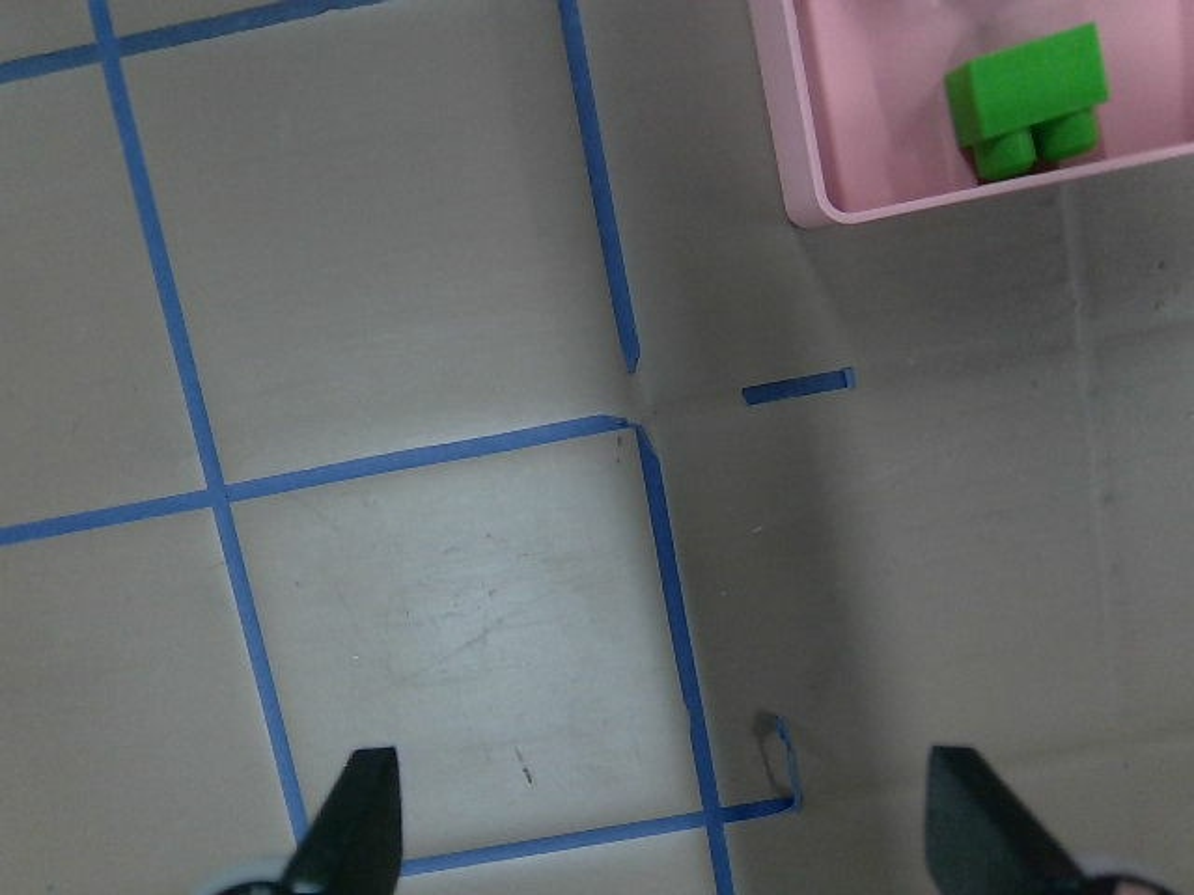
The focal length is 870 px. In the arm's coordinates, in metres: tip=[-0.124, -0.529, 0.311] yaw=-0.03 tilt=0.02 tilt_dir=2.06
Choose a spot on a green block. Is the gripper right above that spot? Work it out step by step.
Green block: pixel (1028, 94)
Where the gripper would land: (633, 497)
Offset right in the picture ≈ 0.192 m
Offset up in the picture ≈ 0.200 m
Picture right, in the arm's axes = (cos(yaw), sin(yaw)) = (cos(-0.03), sin(-0.03)) = (1.000, -0.030)
Picture up, in the arm's axes = (-sin(yaw), cos(yaw)) = (0.030, 1.000)
Move = offset right * picture right + offset up * picture up = 0.192 * (1.000, -0.030) + 0.200 * (0.030, 1.000) = (0.198, 0.194) m
New position = tip + move = (-0.124, -0.529) + (0.198, 0.194) = (0.074, -0.335) m
Length of the move = sqrt(0.198^2 + 0.194^2) = 0.277 m
Lined up (within 0.02 m)? 0.277 >= 0.02, so no
